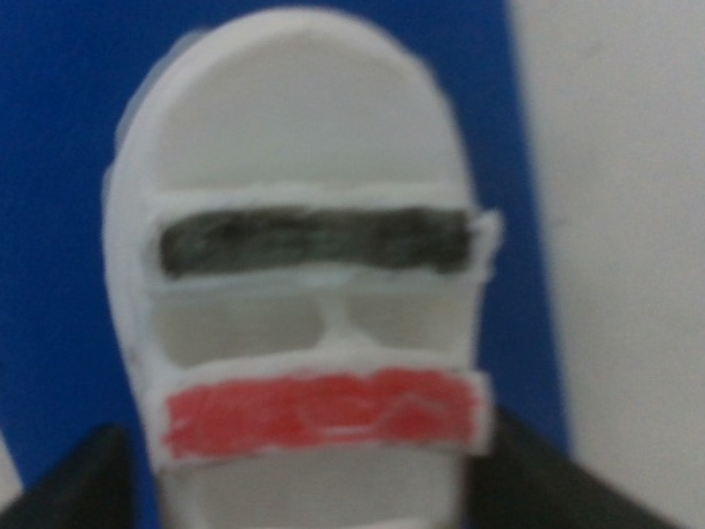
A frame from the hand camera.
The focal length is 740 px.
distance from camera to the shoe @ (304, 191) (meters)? Roughly 0.105 meters
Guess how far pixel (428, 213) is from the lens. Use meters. Roughly 0.108 meters
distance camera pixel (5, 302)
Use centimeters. Roughly 13.1 centimeters
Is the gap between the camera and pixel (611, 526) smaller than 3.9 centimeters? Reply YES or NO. NO
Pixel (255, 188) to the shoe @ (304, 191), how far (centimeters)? Roughly 0.7 centimeters
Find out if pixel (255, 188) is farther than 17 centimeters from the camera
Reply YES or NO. NO
